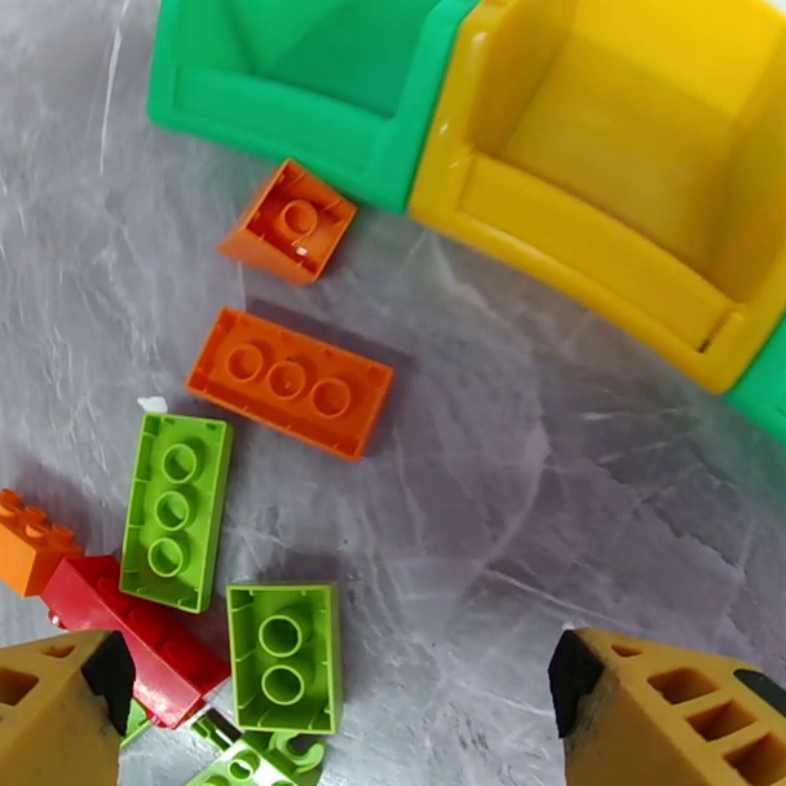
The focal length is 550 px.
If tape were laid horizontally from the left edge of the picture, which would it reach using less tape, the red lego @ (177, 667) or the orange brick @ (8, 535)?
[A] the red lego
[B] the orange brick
B
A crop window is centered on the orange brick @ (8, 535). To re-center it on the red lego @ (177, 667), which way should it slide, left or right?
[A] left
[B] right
B
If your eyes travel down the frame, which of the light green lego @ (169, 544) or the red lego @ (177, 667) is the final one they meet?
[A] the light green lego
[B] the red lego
B
